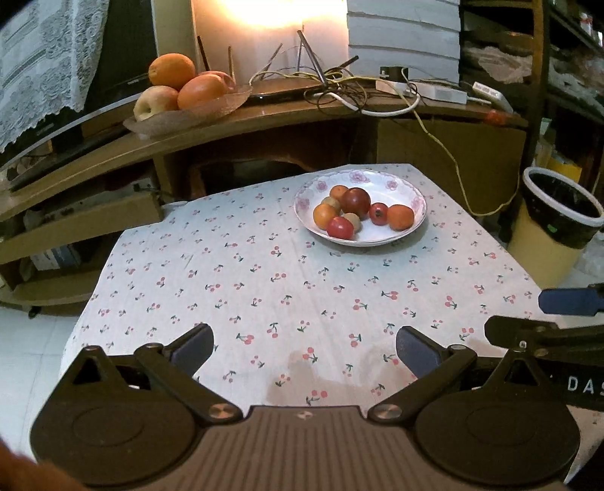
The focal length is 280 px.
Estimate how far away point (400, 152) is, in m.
0.505
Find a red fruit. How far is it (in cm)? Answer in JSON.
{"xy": [378, 212], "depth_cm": 34.7}
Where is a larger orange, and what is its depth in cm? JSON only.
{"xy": [173, 70], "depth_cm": 35.9}
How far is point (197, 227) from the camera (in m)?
0.417
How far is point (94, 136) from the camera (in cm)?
56.2
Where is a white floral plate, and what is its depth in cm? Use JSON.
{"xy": [389, 190], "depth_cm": 40.9}
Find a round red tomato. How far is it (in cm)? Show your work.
Position in the image: (340, 229)
Edges: (328, 224), (353, 230)
Size in pixels = sqrt((353 - 328)^2 + (230 - 224)^2) = 26 px
Actual size: about 3.2 cm
Distance = focal length * actual size / size in pixels = 280 * 3.2 / 26 = 34.5 cm
